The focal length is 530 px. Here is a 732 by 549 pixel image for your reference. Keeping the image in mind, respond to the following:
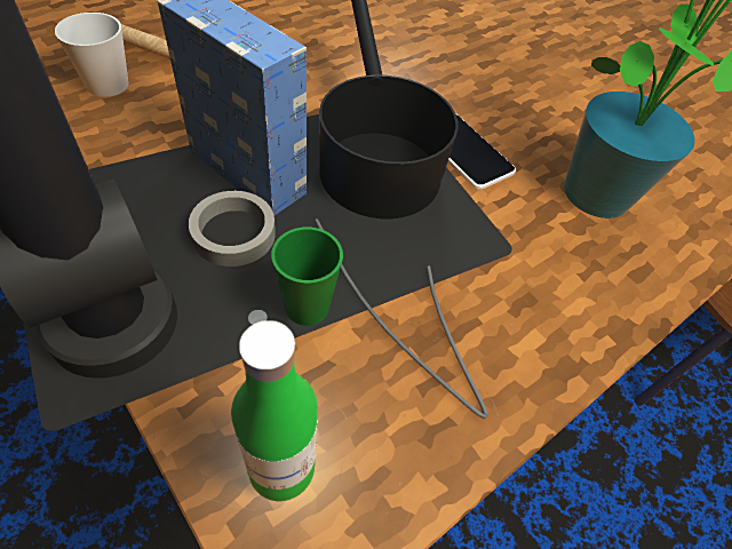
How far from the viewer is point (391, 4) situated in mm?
998

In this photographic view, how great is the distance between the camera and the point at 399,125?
2.456 ft

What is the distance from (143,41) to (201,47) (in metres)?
0.352

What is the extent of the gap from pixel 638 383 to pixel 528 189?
1.185 meters

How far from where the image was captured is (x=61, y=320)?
1.670 ft

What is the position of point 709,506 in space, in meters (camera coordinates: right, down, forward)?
(0.930, 0.627, 1.434)

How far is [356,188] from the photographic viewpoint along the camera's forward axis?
639 mm

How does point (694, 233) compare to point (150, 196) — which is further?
point (694, 233)

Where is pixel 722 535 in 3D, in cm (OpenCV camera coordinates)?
(93.5, 68.6, 139.1)

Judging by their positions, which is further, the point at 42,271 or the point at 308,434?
the point at 42,271

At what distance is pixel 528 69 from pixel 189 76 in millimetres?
588

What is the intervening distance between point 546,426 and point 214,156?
0.498 meters

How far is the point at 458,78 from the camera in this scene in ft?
2.868

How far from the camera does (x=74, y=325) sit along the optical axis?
0.485 meters

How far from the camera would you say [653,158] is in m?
0.607

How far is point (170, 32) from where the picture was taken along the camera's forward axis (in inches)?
22.27

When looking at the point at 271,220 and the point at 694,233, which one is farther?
the point at 694,233
